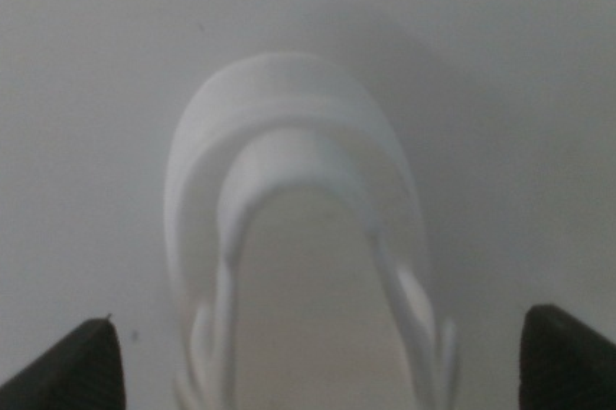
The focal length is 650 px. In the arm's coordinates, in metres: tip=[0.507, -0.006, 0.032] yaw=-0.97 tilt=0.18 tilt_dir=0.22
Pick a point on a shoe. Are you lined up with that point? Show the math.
Shoe: at (302, 250)
Where the gripper would land: (318, 306)
Offset right in the picture: about -0.003 m
Offset up in the picture: about 0.013 m
Picture right, in the arm's axes = (cos(yaw), sin(yaw)) = (cos(-0.97), sin(-0.97)) = (0.565, -0.825)
Picture up, in the arm's axes = (-sin(yaw), cos(yaw)) = (0.825, 0.565)
Move = offset right * picture right + offset up * picture up = -0.003 * (0.565, -0.825) + 0.013 * (0.825, 0.565) = (0.009, 0.010) m
New position = tip + move = (0.507, -0.006) + (0.009, 0.010) = (0.516, 0.004) m
Length of the move = sqrt(0.009^2 + 0.010^2) = 0.013 m
Lined up (within 0.02 m)? 0.013 < 0.02, so yes
